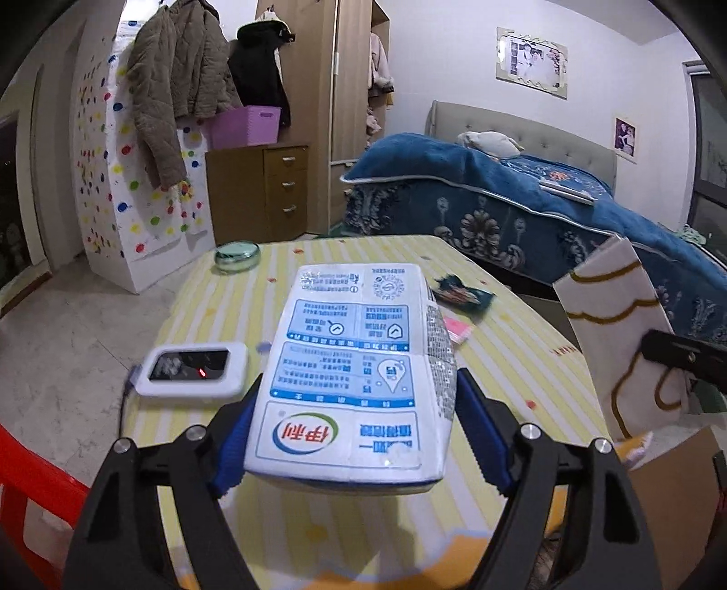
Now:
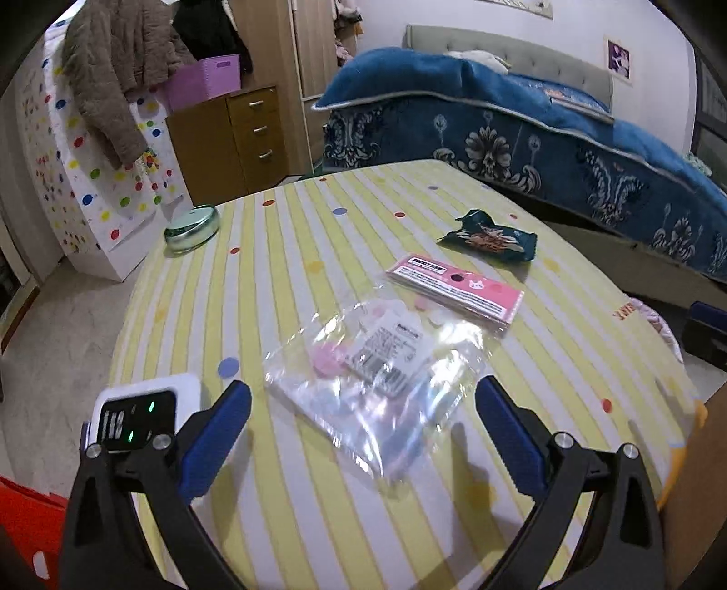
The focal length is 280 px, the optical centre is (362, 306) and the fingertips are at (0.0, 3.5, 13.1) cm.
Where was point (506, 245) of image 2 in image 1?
[467, 299]
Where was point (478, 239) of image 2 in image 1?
[448, 294]
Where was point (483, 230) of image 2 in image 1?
[452, 288]
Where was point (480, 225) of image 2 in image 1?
[451, 285]
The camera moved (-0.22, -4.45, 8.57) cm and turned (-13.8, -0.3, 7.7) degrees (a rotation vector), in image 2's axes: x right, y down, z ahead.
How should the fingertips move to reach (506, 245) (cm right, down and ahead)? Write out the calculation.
Same point in image 1: (467, 299)
Lens distortion: too large to triangulate
Estimated depth ≈ 19.0 cm
Right of the camera ≈ 11.0 cm
Down from the camera ≈ -4.7 cm
From the fingertips = (right, down, depth) − fingertips = (11.0, -4.7, 19.0) − (0.0, 3.5, 13.1) = (11.0, -8.2, 5.9) cm
Between the fingers? no
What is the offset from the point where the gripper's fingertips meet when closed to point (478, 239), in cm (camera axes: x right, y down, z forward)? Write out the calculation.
Same point in image 1: (448, 294)
Lens distortion: too large to triangulate
Estimated depth ≈ 20.2 cm
Right of the camera ≈ 9.1 cm
Down from the camera ≈ -5.3 cm
From the fingertips = (right, down, depth) − fingertips = (9.1, -5.3, 20.2) − (0.0, 3.5, 13.1) = (9.1, -8.8, 7.1) cm
Between the fingers? no
